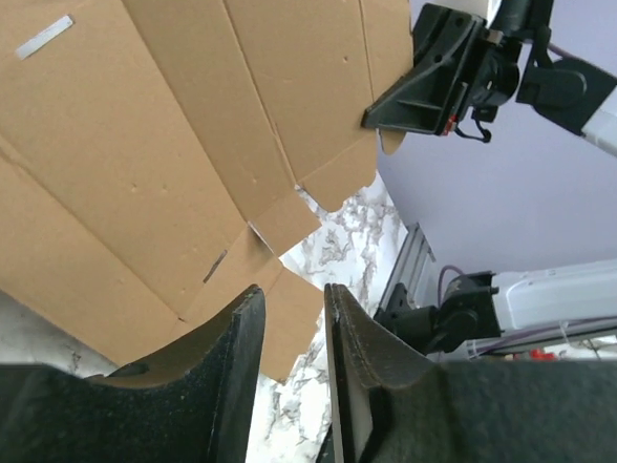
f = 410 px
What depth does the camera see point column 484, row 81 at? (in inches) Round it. The camera is 15 inches from point column 484, row 81.
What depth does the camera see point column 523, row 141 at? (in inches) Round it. The camera is 27 inches from point column 523, row 141.
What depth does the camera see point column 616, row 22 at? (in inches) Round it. The camera is 23 inches from point column 616, row 22.
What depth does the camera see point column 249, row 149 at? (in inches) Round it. The camera is 11 inches from point column 249, row 149.
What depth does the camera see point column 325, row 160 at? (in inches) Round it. The camera is 13 inches from point column 325, row 160.
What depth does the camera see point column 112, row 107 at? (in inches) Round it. The camera is 8 inches from point column 112, row 107.
